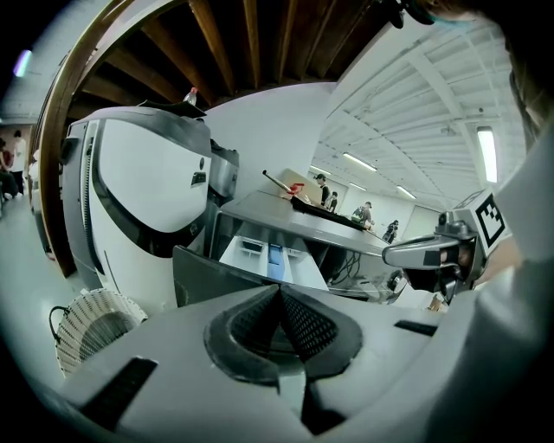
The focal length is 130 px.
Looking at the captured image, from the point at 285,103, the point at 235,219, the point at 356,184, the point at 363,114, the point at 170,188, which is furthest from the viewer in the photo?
the point at 356,184

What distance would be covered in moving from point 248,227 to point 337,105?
2.623m

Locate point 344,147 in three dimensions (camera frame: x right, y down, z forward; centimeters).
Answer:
(179.0, -197.8, 297.9)

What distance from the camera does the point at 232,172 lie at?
1.083 metres

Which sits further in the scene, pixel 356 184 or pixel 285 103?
pixel 356 184

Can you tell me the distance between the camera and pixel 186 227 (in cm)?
47.6

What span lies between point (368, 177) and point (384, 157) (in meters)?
1.899

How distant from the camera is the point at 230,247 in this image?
0.200 m

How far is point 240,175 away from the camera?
1483mm

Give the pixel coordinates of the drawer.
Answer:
(272, 260)

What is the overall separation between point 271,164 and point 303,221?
1385 millimetres

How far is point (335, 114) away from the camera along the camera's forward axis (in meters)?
1.889

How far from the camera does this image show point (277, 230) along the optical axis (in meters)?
0.217

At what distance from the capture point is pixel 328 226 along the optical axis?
0.362 metres

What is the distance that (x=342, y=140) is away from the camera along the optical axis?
2.698m

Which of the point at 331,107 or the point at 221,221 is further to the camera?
the point at 331,107

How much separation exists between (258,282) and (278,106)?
1.816m

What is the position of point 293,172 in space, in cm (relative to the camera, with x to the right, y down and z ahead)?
(19.8, -59.8, 152.4)
